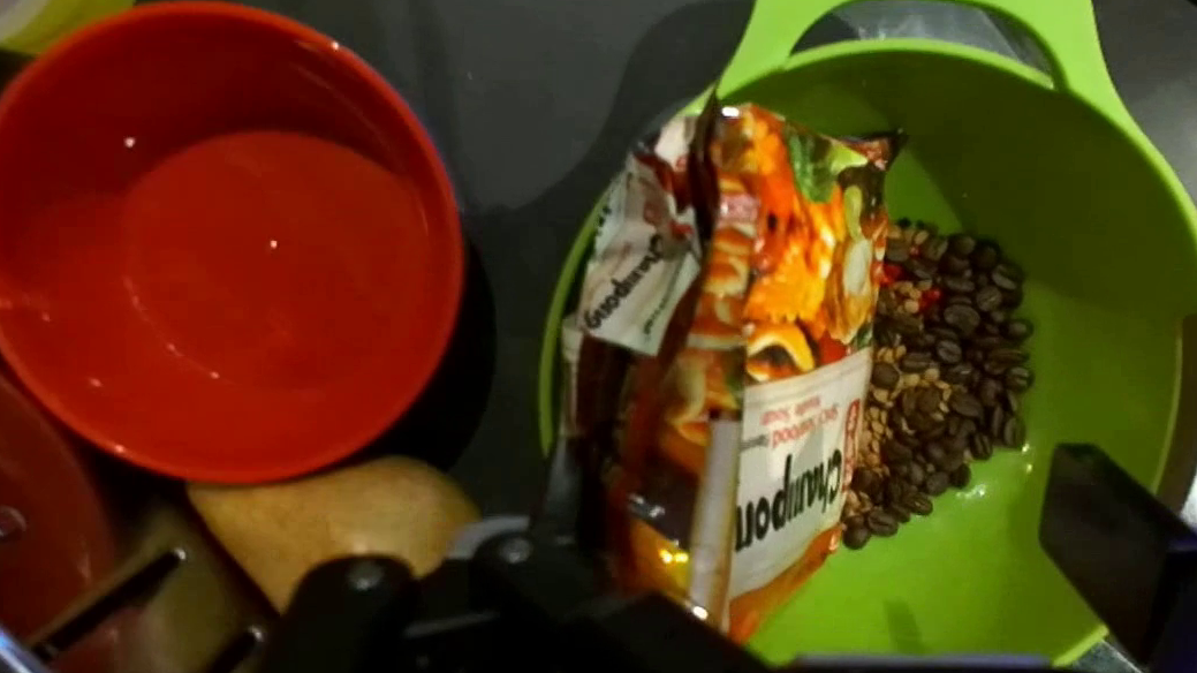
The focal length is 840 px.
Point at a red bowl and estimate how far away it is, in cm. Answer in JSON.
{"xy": [213, 232], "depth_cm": 28.8}
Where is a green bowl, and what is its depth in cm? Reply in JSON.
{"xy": [1028, 168], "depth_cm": 25.6}
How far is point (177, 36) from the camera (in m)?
0.246
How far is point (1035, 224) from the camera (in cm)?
27.4
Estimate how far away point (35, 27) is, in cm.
23.4
